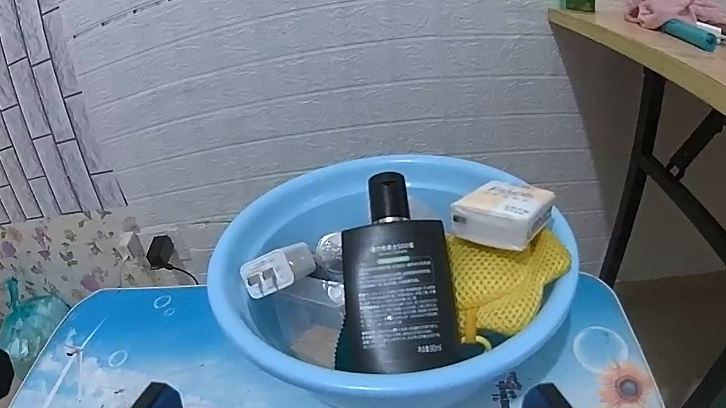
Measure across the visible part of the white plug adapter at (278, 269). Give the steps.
Physical span: about 5.5 cm
Opposite edges: (244, 285), (313, 254)
Span in the image = sqrt((313 - 244)^2 + (285 - 254)^2) = 76 px
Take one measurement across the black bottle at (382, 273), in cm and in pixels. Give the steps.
Physical span: about 5.8 cm
Opposite edges: (343, 278), (448, 265)
Span in the image = sqrt((448 - 343)^2 + (278 - 265)^2) = 106 px
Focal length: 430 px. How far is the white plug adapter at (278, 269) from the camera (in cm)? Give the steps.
Distance from the camera = focal length * physical span / span in the image = 430 * 5.5 / 76 = 31.1 cm
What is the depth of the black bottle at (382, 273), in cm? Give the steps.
Distance from the camera = focal length * physical span / span in the image = 430 * 5.8 / 106 = 23.5 cm
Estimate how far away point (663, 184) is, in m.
0.55
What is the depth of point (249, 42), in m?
0.65
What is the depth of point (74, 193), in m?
0.85
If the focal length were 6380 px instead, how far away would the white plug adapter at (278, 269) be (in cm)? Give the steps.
Distance from the camera = focal length * physical span / span in the image = 6380 * 5.5 / 76 = 461.7 cm
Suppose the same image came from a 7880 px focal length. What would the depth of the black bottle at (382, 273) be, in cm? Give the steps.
Distance from the camera = focal length * physical span / span in the image = 7880 * 5.8 / 106 = 431.2 cm
